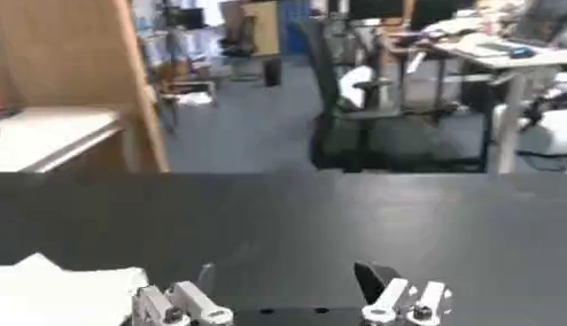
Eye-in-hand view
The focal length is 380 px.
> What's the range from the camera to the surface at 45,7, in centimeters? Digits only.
138.9
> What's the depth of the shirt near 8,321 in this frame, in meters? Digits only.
0.351
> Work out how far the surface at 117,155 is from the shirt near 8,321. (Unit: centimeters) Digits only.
102.4
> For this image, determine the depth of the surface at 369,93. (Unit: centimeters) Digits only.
192.9
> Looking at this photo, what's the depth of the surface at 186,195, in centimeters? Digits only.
59.3
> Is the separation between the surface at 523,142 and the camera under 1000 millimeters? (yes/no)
No.
